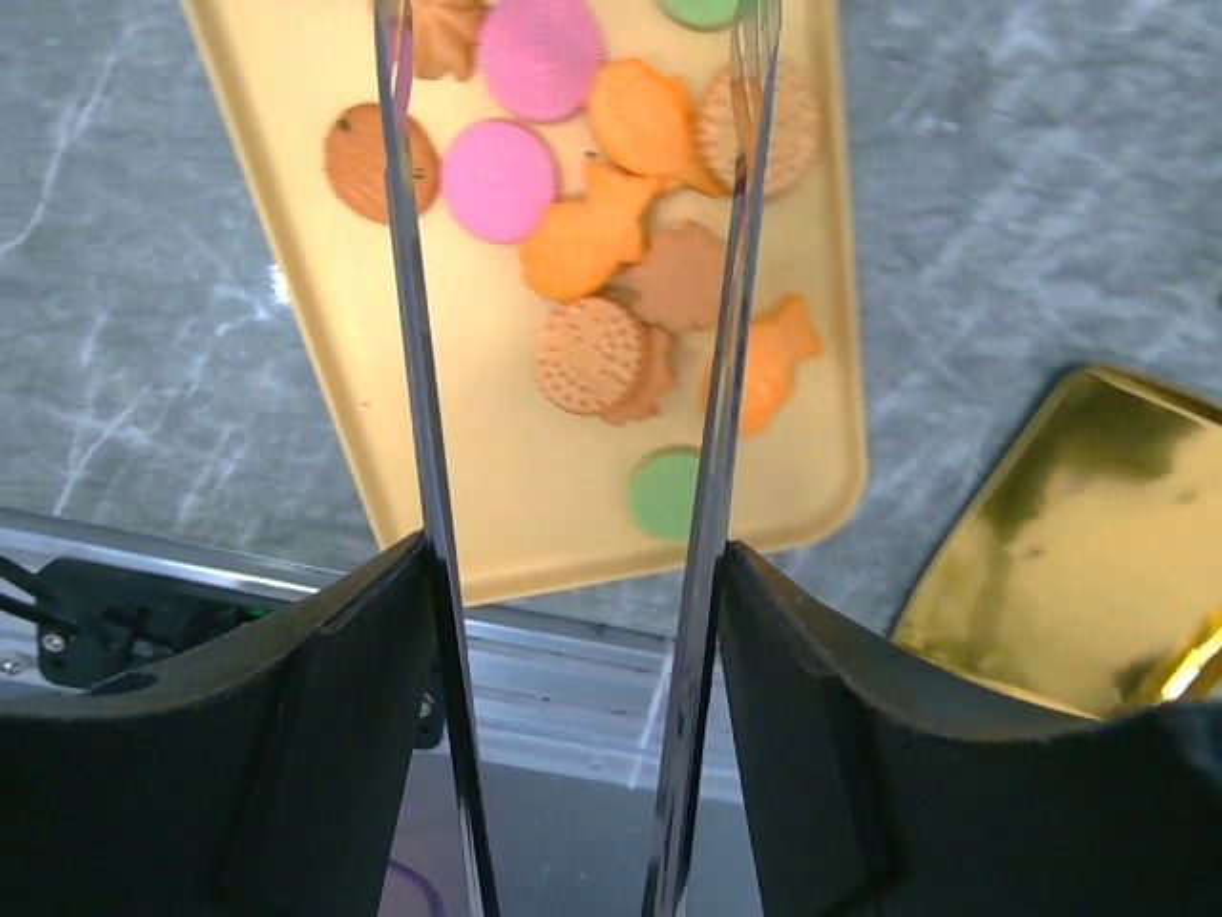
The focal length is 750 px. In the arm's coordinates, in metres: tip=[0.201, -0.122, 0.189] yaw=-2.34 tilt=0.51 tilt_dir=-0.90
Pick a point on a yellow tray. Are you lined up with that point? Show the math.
Yellow tray: at (541, 472)
Going straight down, the gripper lands at: (568, 360)
Gap right in the image ≈ -0.012 m
Gap up in the image ≈ -0.056 m
Image right, in the arm's axes = (cos(yaw), sin(yaw)) = (cos(-2.34), sin(-2.34)) = (-0.696, -0.718)
Image up, in the arm's axes = (-sin(yaw), cos(yaw)) = (0.718, -0.696)
Move = gap right × image right + gap up × image up = -0.012 × (-0.696, -0.718) + (-0.056) × (0.718, -0.696) = (-0.032, 0.048) m
Target = tip + move = (0.201, -0.122) + (-0.032, 0.048) = (0.169, -0.074) m
Length of the move = √((-0.032)² + 0.048²) = 0.058 m
Lined up (within 0.02 m)? 0.058 ≥ 0.02, so no
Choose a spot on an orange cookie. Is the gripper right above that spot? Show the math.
Orange cookie: at (592, 348)
Going straight down, the gripper lands at: (568, 360)
Gap right in the image ≈ 0.010 m
Gap up in the image ≈ 0.005 m
Image right, in the arm's axes = (cos(yaw), sin(yaw)) = (cos(-2.34), sin(-2.34)) = (-0.696, -0.718)
Image up, in the arm's axes = (-sin(yaw), cos(yaw)) = (0.718, -0.696)
Move = gap right × image right + gap up × image up = 0.010 × (-0.696, -0.718) + 0.005 × (0.718, -0.696) = (-0.003, -0.011) m
Target = tip + move = (0.201, -0.122) + (-0.003, -0.011) = (0.198, -0.133) m
Length of the move = √((-0.003)² + (-0.011)²) = 0.011 m
Lined up (within 0.02 m)? 0.011 < 0.02, so yes
